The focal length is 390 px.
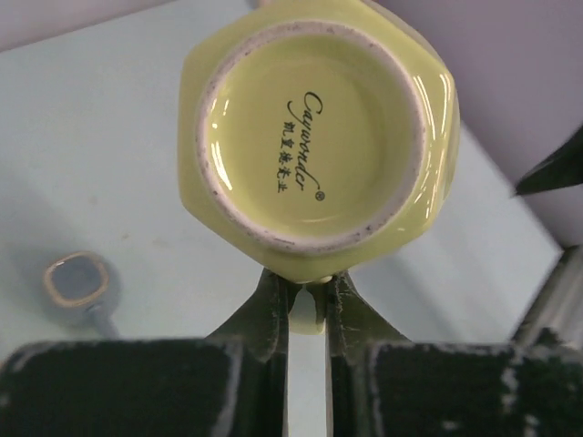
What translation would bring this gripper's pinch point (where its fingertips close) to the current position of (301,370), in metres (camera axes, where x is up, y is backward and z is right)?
(-0.157, -0.302, 0.004)

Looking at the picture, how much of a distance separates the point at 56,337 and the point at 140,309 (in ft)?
0.25

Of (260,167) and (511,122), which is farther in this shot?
(511,122)

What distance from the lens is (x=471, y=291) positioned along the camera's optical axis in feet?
1.92

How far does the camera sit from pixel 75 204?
1.394ft

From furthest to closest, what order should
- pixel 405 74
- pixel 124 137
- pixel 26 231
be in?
pixel 124 137 > pixel 26 231 > pixel 405 74

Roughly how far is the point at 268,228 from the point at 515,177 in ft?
2.50

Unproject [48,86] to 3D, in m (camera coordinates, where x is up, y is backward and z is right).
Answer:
(0.148, -0.452, -0.271)

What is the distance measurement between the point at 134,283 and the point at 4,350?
0.393ft

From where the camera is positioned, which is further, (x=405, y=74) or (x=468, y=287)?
(x=468, y=287)

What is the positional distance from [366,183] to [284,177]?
1.9cm

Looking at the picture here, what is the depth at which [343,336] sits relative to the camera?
0.256ft

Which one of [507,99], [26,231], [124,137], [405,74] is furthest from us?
[507,99]

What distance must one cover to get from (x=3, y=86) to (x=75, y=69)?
73 mm

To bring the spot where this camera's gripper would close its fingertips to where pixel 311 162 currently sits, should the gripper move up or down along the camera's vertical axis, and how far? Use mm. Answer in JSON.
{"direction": "up", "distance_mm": 32}

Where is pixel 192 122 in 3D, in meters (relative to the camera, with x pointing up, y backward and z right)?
(0.021, -0.085, -0.021)

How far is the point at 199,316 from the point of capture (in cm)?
43.4

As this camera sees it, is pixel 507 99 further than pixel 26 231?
Yes

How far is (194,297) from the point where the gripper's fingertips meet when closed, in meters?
0.32

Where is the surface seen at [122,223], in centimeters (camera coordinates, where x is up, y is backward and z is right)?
(-0.5, -43.5, -18.2)

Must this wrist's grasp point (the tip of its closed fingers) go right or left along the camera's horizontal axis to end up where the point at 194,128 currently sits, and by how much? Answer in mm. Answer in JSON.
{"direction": "left", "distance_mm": 29}

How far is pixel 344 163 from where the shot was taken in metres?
0.09

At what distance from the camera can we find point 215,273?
0.46 metres

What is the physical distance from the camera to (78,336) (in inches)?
15.34

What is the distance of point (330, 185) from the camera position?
0.292 feet

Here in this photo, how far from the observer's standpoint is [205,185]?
0.09 m

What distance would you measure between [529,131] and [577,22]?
0.613ft
